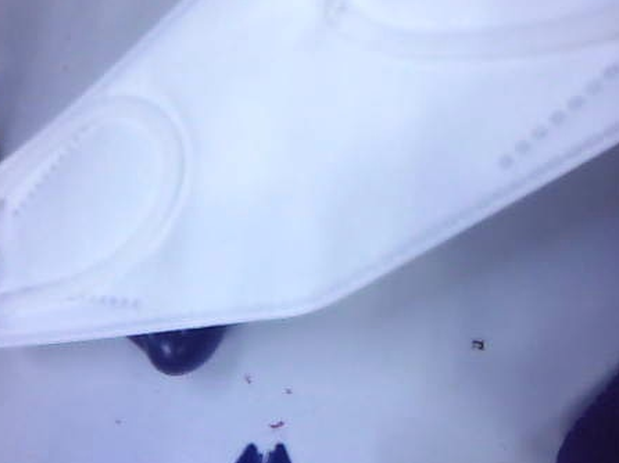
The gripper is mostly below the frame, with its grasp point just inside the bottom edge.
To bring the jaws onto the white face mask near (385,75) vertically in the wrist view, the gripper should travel 3.6 cm up.
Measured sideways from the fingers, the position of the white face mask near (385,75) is 2.1 cm right.
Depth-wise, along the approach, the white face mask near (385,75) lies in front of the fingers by 6.4 cm.
